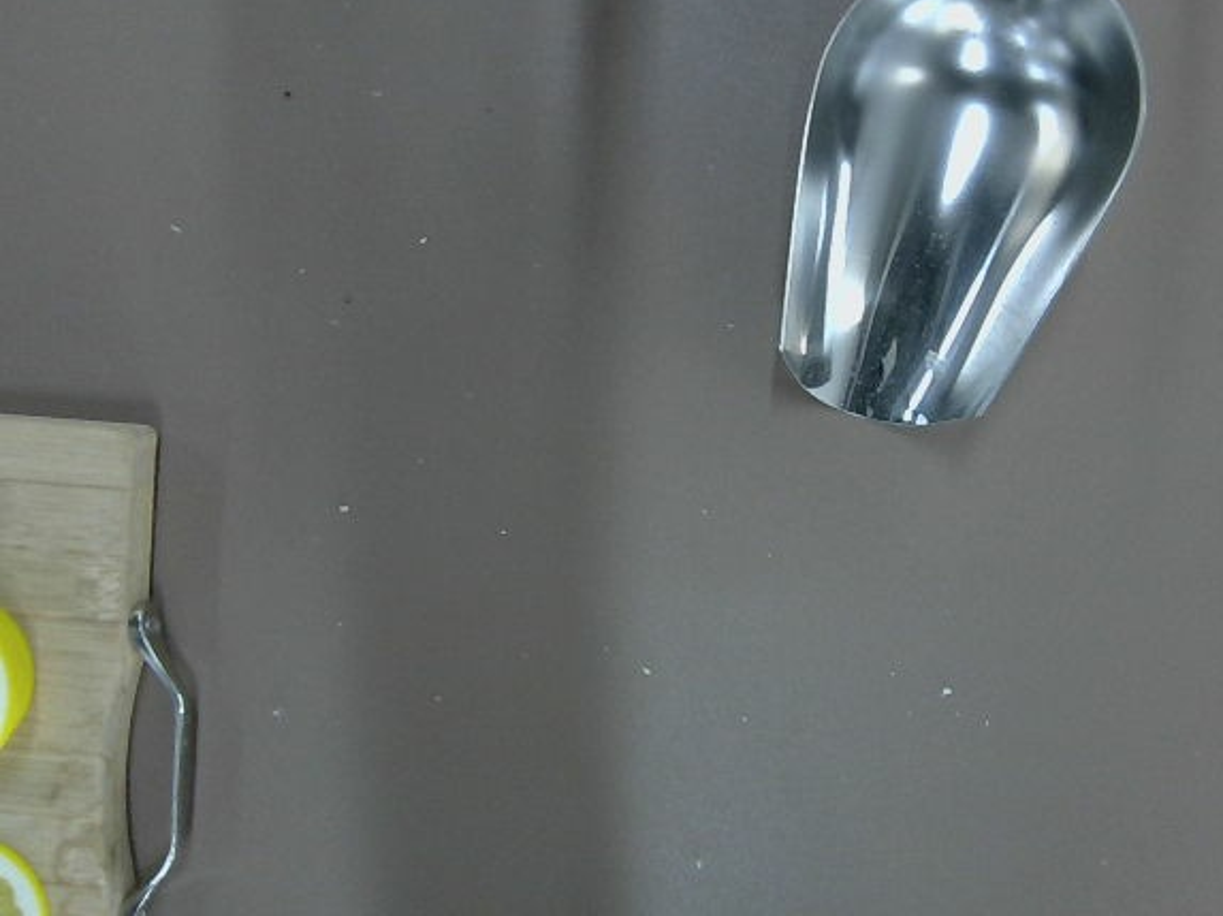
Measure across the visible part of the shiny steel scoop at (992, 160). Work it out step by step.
Physical size ≈ 9.6 cm
Edge pixels: (805, 117), (1117, 189)
Apparent size = √((1117 − 805)² + (189 − 117)²) = 320 px
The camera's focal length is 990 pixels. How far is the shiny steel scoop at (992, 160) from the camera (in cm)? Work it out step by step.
Depth = focal length × physical size / apparent size = 990 × 9.6 / 320 = 29.7 cm
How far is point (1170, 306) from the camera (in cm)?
33.1
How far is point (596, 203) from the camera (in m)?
0.34
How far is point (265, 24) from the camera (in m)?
0.34
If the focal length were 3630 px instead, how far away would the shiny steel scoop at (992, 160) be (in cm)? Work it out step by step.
Depth = focal length × physical size / apparent size = 3630 × 9.6 / 320 = 108.9 cm
